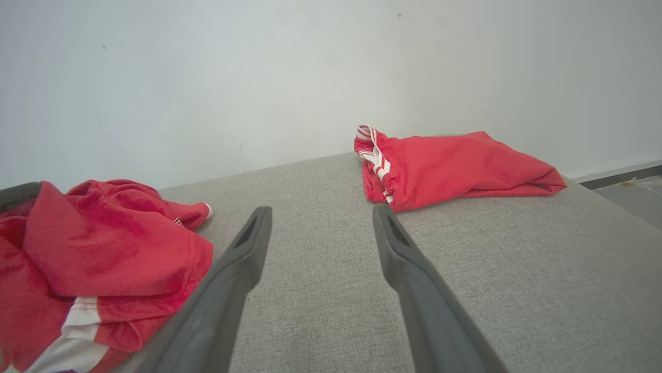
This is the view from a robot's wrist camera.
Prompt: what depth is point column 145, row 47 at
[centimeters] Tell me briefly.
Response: Point column 145, row 47 appears at a camera distance of 47.2cm.

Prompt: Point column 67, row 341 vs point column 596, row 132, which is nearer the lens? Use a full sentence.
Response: Of point column 67, row 341 and point column 596, row 132, the lower depth value goes to point column 67, row 341.

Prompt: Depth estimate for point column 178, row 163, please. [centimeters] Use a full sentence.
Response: From where the picture was taken, point column 178, row 163 is about 58.6cm away.

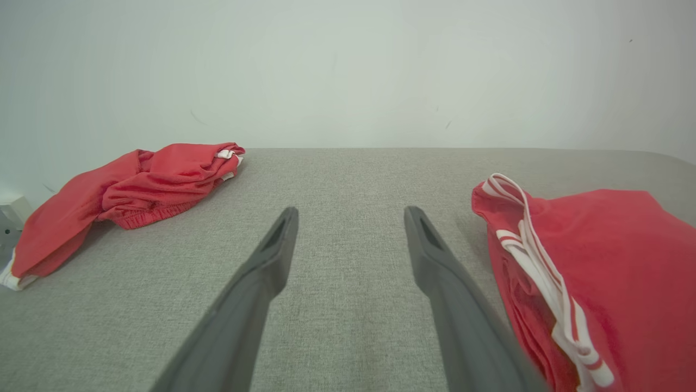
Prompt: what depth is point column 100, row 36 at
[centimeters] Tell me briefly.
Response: Point column 100, row 36 appears at a camera distance of 51.3cm.

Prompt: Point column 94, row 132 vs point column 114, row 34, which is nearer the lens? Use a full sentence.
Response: Of point column 94, row 132 and point column 114, row 34, the lower depth value goes to point column 114, row 34.

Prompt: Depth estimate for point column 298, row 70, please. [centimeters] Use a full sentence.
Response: From where the picture was taken, point column 298, row 70 is about 56.0cm away.

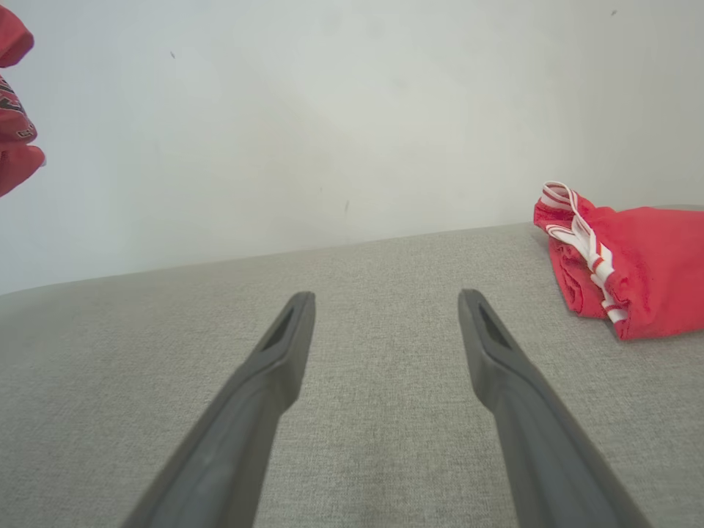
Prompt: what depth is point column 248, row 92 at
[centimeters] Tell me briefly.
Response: Point column 248, row 92 appears at a camera distance of 53.9cm.

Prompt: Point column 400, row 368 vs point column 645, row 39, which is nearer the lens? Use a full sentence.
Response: Of point column 400, row 368 and point column 645, row 39, the lower depth value goes to point column 400, row 368.

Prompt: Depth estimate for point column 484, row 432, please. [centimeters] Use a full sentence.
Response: From where the picture was taken, point column 484, row 432 is about 17.1cm away.

